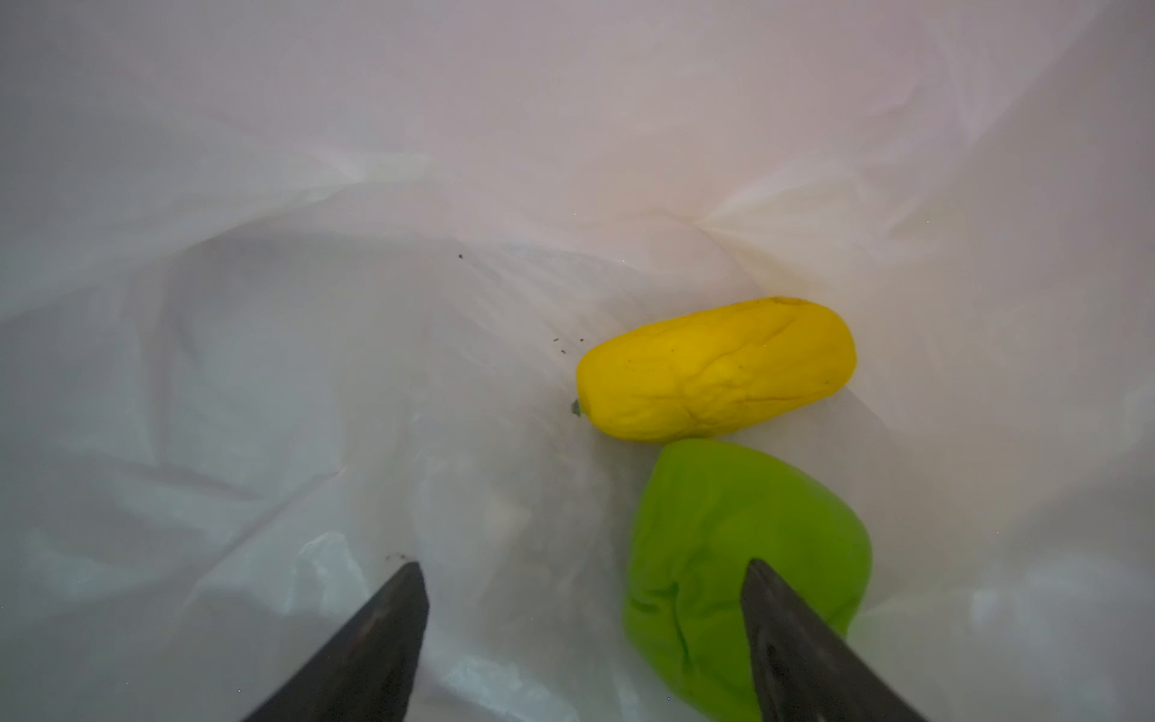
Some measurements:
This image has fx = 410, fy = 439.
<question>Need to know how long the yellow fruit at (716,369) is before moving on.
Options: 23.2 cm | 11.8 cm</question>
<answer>11.8 cm</answer>
